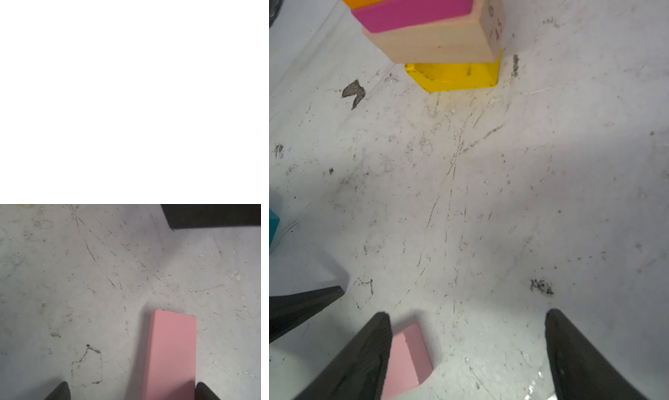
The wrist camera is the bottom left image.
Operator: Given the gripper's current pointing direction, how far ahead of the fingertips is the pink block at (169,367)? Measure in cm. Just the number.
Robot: 0.9
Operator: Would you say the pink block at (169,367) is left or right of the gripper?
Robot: right
